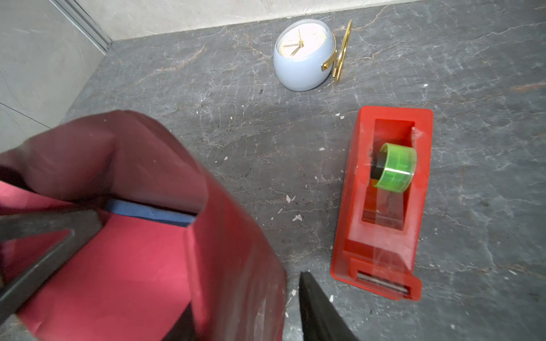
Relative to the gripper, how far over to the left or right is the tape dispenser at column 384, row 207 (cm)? 9.8 cm to the right.
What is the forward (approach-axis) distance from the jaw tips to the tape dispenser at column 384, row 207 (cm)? 5.9 cm.
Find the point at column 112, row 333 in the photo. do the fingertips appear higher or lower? Higher.
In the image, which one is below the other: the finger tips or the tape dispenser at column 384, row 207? The finger tips.
